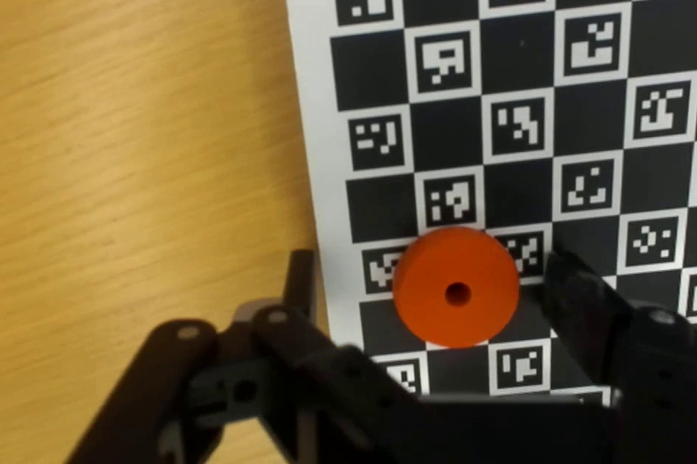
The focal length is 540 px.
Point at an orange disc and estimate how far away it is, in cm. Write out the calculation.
Location: (457, 321)
Endpoints: (392, 287), (519, 287)
Size in pixels = 519 - 392 = 127 px
Actual size ≈ 3.6 cm
Distance from the camera = focal length · actual size / size in pixels = 540 · 3.6 / 127 = 15.3 cm
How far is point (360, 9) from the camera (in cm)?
14.2
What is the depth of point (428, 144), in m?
0.153
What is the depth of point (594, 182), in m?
0.157
